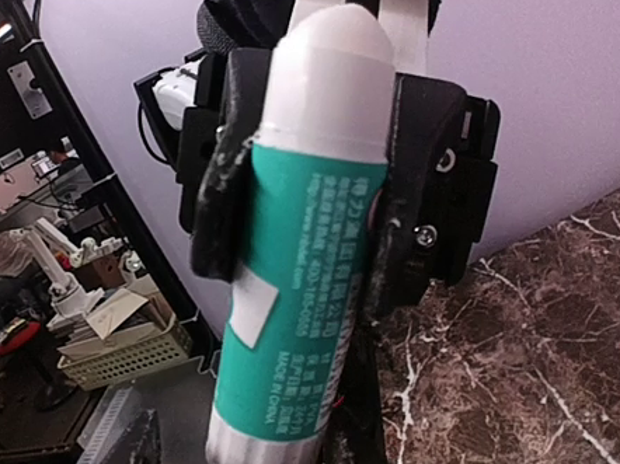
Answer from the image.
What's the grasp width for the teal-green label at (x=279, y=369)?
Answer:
2.0 cm
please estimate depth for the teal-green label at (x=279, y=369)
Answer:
7.7 cm
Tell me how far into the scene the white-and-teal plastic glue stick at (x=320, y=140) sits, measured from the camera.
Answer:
7.1 cm
